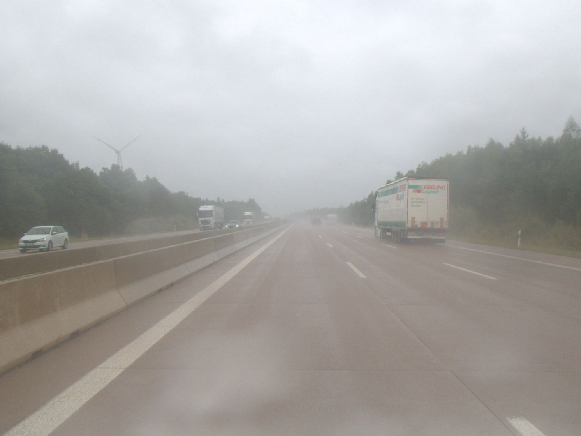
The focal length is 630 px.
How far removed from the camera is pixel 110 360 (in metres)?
6.73

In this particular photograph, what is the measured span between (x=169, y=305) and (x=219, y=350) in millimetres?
3963

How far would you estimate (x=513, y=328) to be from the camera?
884 centimetres

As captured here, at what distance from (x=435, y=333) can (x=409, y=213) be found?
2907 cm

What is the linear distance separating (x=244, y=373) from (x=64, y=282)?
128 inches

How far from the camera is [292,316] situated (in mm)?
9826

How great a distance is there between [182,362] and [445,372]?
8.87 ft

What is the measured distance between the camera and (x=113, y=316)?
9598mm

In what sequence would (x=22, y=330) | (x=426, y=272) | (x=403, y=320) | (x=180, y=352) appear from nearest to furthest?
(x=22, y=330) → (x=180, y=352) → (x=403, y=320) → (x=426, y=272)

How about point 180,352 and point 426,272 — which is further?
point 426,272

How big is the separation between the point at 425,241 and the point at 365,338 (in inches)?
1176

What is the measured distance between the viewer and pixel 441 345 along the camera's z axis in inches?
298

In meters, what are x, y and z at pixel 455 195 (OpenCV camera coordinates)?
(9.83, -1.26, 37.00)

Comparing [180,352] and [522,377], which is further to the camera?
[180,352]

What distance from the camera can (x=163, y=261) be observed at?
13698 mm

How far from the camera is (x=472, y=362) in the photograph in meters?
6.79

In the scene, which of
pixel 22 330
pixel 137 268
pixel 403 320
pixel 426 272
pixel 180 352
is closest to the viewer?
pixel 22 330

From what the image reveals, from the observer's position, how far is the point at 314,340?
797 cm

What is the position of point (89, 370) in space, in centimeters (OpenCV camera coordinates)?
(-192, 139, 613)

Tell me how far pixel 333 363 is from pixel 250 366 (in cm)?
88

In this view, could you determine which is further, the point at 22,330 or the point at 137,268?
the point at 137,268

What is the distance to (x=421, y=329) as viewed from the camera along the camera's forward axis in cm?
883

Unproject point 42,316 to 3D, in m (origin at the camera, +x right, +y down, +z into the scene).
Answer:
(-2.84, 1.08, 7.32)
